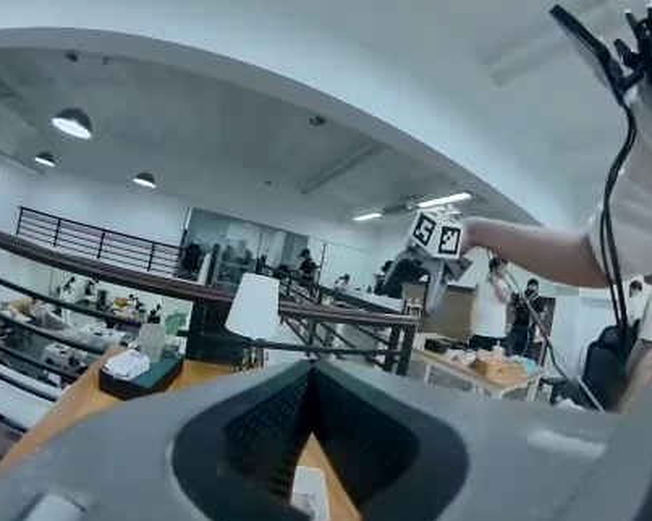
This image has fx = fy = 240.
Camera-to-point at (348, 16) range, in m? Answer in JSON.
Answer: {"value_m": 1.28}
Please report the distance between the lens and the point at (259, 209). (in m) Answer in JSON.
Answer: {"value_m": 5.41}
What is the depth value of the point at (495, 46), in m? Answer in JSON.
Answer: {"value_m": 1.63}
